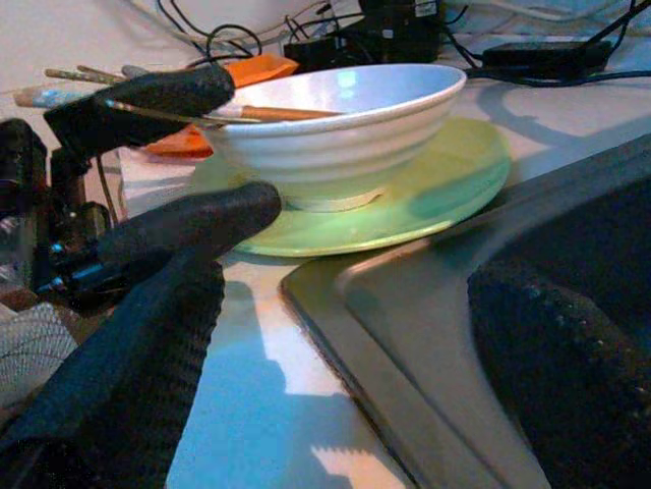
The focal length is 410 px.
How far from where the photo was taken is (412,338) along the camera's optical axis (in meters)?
0.163

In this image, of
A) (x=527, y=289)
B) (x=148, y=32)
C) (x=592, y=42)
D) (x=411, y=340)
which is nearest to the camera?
(x=527, y=289)

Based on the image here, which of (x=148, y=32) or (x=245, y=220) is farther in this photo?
(x=148, y=32)

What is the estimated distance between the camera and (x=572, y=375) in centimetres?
6.6

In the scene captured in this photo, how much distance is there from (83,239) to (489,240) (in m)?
0.188

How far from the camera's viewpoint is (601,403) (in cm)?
6.0

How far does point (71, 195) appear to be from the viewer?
16.4cm

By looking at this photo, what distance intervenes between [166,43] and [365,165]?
0.641 meters

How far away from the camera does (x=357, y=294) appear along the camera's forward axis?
18.9 cm

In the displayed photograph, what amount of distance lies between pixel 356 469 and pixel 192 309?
0.079 metres

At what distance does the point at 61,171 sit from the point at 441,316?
6.74 inches

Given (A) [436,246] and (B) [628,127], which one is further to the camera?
(B) [628,127]

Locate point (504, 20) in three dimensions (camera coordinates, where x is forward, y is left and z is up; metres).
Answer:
(0.556, -0.251, 0.299)

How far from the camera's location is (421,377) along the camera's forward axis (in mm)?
146

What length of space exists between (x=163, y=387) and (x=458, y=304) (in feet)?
0.465

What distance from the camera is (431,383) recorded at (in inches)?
5.65

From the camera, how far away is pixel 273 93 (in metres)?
0.291

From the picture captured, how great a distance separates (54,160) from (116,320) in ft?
0.464

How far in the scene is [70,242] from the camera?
13.9 centimetres

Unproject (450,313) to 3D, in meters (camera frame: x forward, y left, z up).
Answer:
(0.175, -0.055, -0.032)

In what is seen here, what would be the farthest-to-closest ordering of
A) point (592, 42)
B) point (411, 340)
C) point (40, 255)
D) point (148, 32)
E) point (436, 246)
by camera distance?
point (148, 32), point (592, 42), point (436, 246), point (411, 340), point (40, 255)

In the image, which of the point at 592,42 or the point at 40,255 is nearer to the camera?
the point at 40,255

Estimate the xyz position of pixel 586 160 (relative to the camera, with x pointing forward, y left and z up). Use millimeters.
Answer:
(279, -183, 54)
